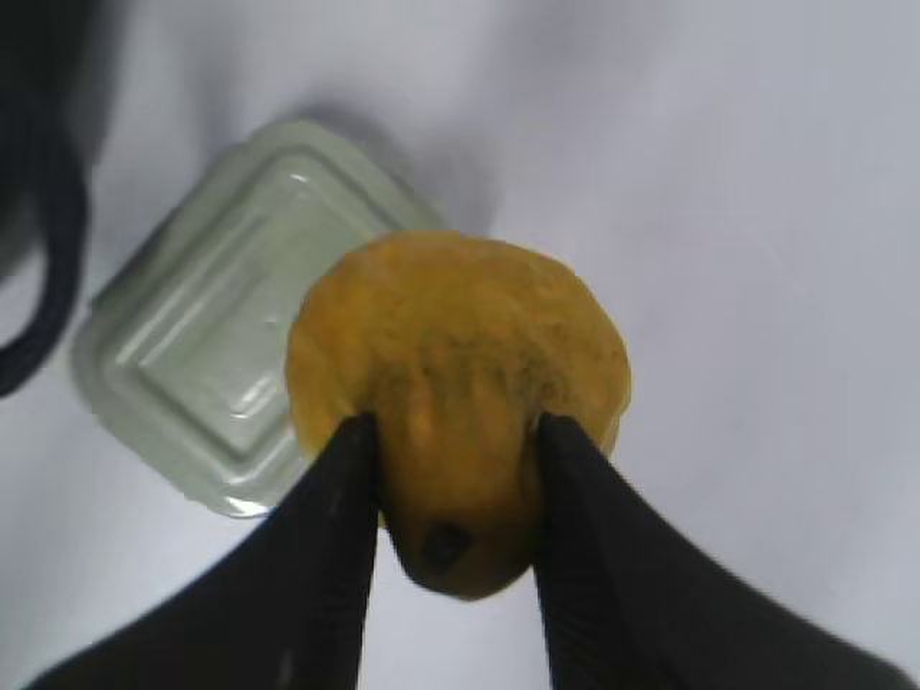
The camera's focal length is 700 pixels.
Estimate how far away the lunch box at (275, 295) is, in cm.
26.4
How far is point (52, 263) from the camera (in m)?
0.22
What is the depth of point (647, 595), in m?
0.07
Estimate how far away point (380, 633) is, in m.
0.34
